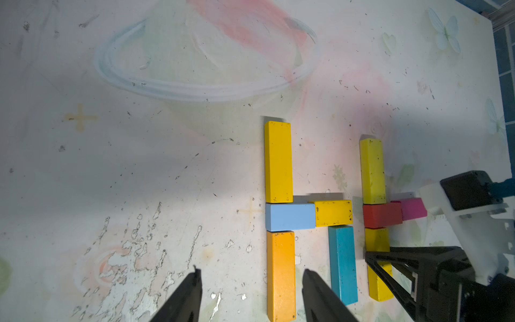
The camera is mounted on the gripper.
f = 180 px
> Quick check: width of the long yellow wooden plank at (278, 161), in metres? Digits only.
0.032
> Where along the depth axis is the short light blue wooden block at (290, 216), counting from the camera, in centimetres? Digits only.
20.8
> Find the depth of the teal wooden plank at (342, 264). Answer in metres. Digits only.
0.228
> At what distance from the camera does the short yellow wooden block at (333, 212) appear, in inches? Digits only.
9.0
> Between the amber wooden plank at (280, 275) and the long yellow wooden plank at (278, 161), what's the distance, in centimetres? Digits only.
11.9
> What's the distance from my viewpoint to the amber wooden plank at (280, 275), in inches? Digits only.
7.9
